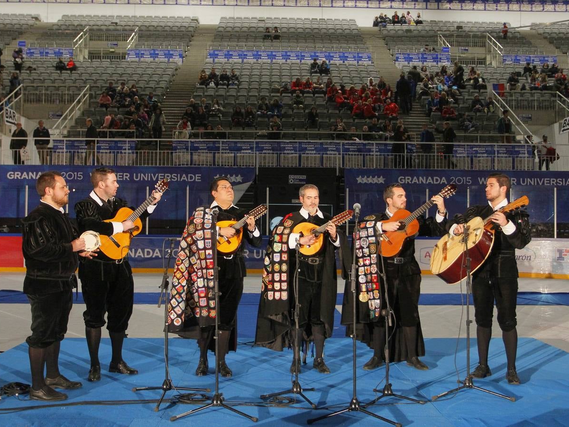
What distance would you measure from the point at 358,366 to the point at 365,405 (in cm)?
153

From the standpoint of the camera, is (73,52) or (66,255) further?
(73,52)

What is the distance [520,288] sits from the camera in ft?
44.2

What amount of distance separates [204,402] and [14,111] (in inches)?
776

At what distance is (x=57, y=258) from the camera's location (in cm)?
538

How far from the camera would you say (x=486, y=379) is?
615 centimetres

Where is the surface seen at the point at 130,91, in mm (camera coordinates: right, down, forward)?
(-6099, -4829, 22469)

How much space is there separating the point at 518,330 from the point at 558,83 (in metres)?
18.7

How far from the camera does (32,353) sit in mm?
5416

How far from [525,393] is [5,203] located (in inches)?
615

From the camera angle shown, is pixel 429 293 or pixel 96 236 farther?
pixel 429 293

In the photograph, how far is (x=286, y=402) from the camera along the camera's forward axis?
213 inches

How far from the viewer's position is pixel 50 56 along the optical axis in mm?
30266

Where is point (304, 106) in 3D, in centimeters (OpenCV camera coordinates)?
(79, -418, 2216)

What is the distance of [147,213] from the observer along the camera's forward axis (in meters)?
6.27

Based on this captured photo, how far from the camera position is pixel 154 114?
65.7 feet

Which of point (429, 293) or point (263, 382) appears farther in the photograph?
point (429, 293)

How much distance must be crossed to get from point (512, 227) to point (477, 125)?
16.3 metres

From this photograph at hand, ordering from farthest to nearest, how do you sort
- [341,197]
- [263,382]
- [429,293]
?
1. [341,197]
2. [429,293]
3. [263,382]

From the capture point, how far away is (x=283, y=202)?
17.2 m

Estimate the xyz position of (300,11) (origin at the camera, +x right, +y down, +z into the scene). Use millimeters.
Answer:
(990, -12545, 34986)

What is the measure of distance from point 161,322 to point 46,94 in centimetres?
1744

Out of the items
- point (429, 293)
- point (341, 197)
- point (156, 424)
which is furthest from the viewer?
point (341, 197)
